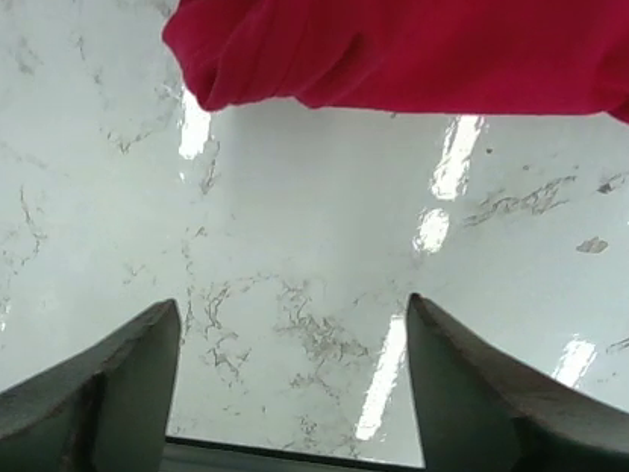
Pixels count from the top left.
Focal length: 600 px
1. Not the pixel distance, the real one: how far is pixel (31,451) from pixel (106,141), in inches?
6.0 inches
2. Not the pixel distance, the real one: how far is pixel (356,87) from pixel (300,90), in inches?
0.7 inches
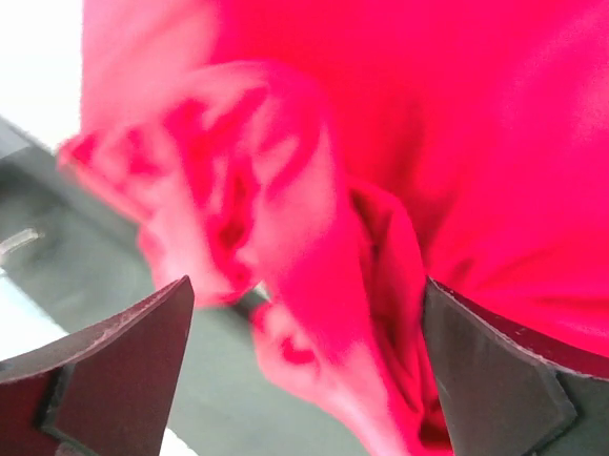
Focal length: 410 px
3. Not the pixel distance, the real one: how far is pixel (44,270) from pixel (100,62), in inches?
6.6 inches
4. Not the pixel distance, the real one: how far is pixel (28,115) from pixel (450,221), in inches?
11.4 inches
